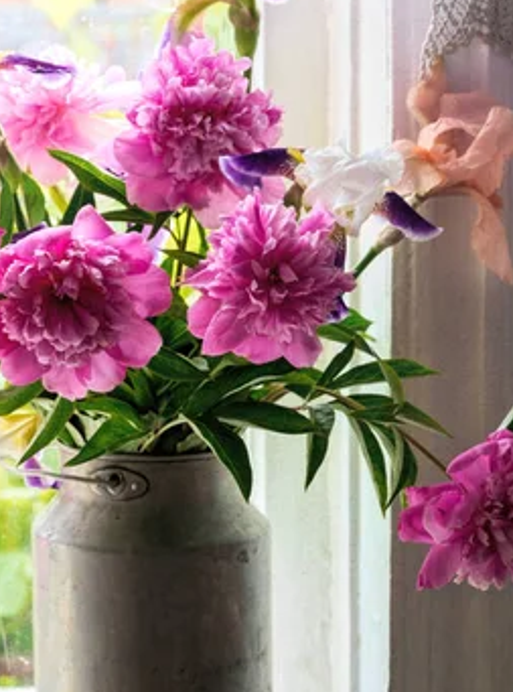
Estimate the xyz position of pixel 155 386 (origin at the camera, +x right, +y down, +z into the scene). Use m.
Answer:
(-0.07, 0.03, 1.17)

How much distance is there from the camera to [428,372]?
3.89ft

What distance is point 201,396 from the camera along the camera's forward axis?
1.12 metres

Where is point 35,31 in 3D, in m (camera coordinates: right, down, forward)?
(-0.20, -0.28, 1.42)

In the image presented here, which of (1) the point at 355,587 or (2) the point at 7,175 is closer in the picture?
(2) the point at 7,175

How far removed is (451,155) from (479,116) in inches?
4.2

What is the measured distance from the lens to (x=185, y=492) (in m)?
1.21

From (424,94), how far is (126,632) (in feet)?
1.52

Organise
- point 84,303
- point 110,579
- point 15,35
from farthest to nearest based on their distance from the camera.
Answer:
1. point 15,35
2. point 110,579
3. point 84,303

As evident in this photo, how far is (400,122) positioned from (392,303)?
0.47ft

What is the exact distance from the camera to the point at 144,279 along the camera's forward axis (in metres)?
1.01

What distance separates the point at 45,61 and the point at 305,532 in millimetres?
515

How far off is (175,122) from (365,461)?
0.33 m

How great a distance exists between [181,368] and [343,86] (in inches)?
14.5

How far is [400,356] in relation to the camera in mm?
1264

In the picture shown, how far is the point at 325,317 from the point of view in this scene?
995 mm

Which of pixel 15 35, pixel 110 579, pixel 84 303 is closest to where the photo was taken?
pixel 84 303

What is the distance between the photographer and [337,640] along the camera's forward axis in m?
1.42

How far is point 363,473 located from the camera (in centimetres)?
136

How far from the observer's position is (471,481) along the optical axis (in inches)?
44.3

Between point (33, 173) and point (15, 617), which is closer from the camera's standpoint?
point (33, 173)

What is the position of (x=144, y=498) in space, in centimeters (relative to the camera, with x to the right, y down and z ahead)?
(-8, 11, 120)

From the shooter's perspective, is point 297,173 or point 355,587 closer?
point 297,173
